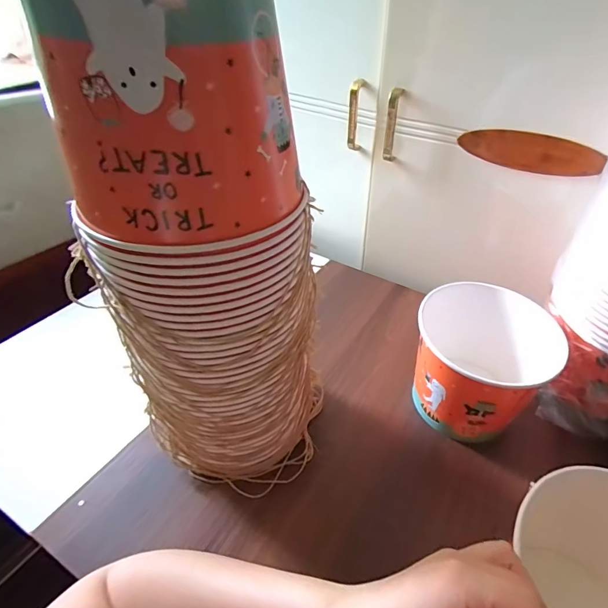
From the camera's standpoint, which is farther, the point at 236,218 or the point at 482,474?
the point at 482,474

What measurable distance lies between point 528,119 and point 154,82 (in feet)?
3.340

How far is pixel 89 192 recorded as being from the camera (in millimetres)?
252

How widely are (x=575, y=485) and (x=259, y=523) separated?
0.339 m

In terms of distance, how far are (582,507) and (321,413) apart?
30.2 cm

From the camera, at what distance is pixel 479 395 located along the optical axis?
38.0 cm

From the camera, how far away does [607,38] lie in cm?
76.0

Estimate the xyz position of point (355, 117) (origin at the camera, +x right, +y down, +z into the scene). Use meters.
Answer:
(0.085, -0.298, 0.614)

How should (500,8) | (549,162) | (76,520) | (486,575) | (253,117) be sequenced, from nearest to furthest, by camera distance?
(486,575)
(253,117)
(76,520)
(549,162)
(500,8)

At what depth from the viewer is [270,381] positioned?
0.354m

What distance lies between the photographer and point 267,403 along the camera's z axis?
369 millimetres

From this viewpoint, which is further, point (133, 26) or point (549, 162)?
point (549, 162)

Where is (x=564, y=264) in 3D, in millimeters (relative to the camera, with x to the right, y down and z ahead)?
(314, -47, 430)

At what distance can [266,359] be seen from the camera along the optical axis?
0.335 m

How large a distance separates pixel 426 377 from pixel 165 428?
0.290m

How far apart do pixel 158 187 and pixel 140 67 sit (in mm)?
59

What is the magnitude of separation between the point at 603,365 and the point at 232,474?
0.427 meters

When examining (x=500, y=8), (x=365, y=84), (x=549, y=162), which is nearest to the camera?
(x=549, y=162)

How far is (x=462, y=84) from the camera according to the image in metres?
0.918

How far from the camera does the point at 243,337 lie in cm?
31.1

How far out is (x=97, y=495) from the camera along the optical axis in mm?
419

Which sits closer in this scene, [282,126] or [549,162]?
[282,126]

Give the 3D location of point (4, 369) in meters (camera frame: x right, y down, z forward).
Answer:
(-0.535, 0.120, 0.752)
